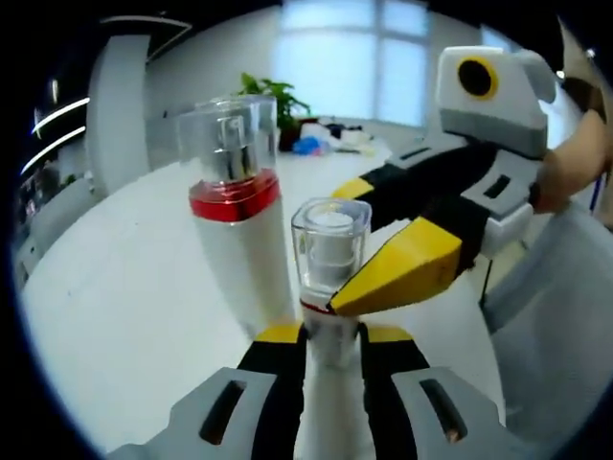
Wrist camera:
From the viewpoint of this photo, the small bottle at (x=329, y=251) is 71 mm away.
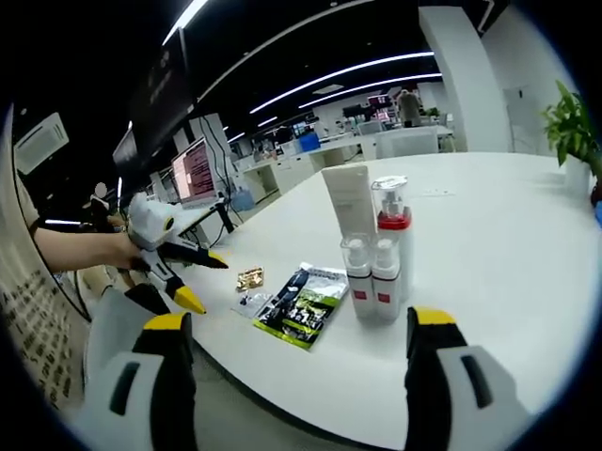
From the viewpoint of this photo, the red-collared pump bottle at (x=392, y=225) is 190 mm away.
